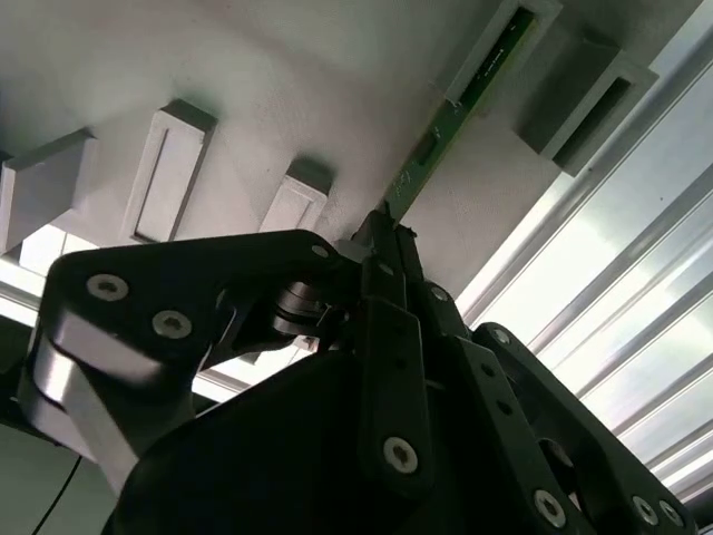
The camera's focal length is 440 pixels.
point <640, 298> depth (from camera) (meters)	0.200
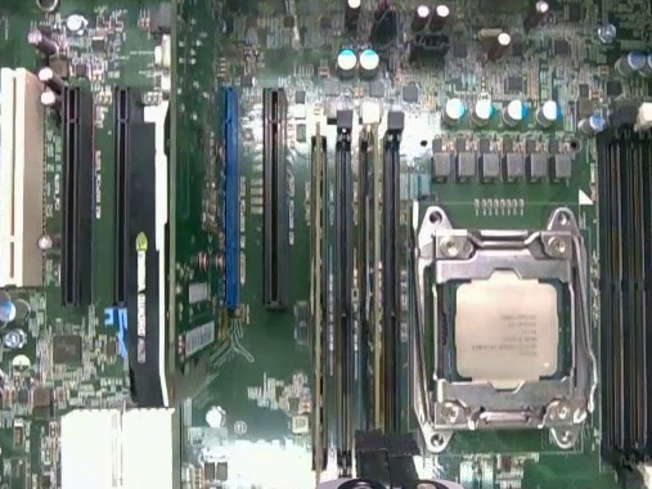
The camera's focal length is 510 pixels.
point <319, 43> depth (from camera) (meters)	0.221
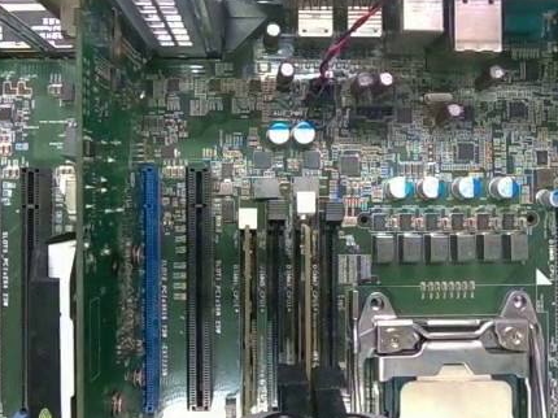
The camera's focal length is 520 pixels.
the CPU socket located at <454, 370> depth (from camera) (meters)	0.196
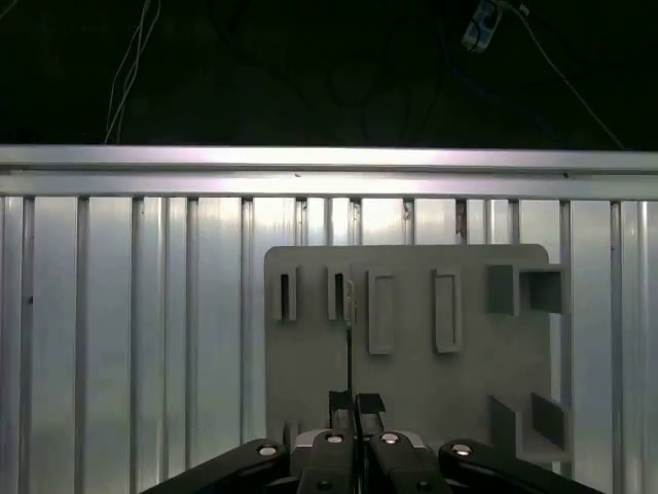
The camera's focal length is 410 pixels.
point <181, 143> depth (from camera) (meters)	1.116
